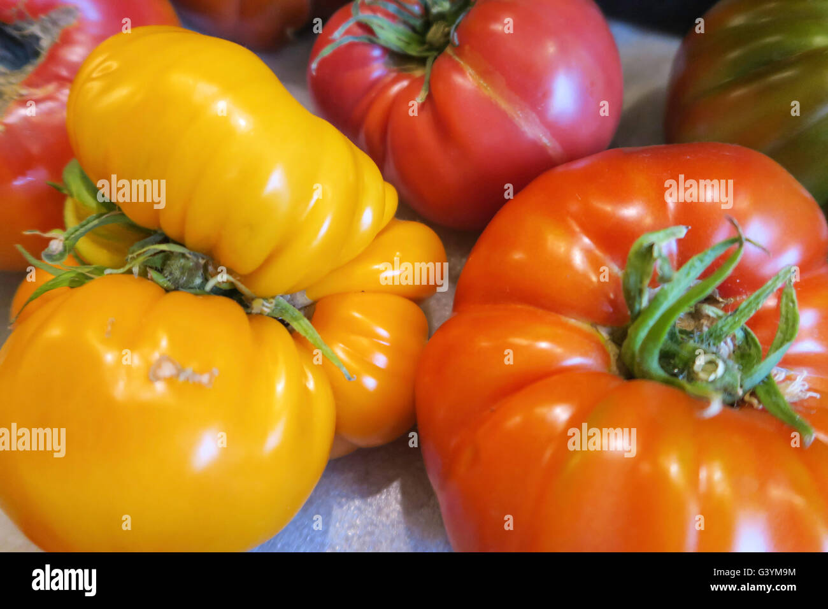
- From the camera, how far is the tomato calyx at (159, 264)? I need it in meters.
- 0.161 m
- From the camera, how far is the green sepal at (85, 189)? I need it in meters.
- 0.174 m
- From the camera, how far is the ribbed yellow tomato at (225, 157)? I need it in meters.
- 0.144 m
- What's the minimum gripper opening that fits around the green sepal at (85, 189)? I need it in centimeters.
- 0.6 cm
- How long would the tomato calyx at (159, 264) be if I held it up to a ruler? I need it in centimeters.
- 8.2 cm
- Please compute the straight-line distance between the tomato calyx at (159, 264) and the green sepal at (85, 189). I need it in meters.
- 0.033 m
